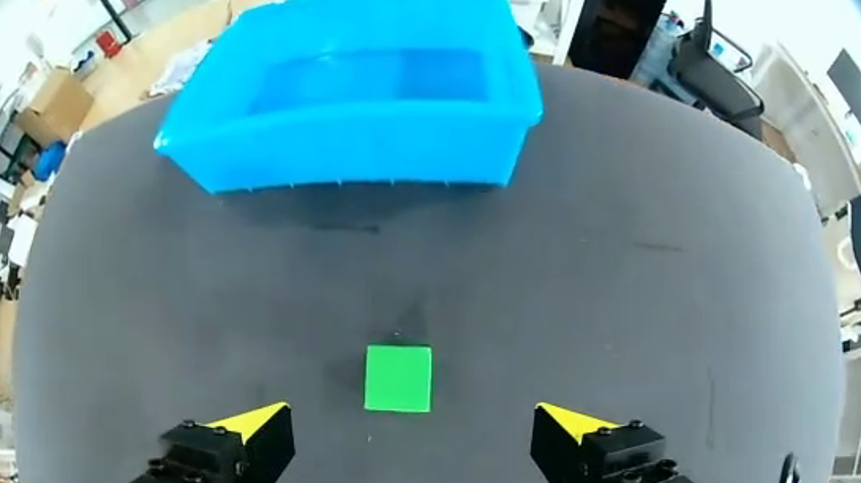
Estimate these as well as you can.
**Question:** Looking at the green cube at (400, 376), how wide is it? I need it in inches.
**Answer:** 1.2 inches

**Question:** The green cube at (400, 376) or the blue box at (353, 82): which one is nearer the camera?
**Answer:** the green cube

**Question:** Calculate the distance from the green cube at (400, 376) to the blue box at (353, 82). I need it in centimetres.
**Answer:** 22.6 centimetres

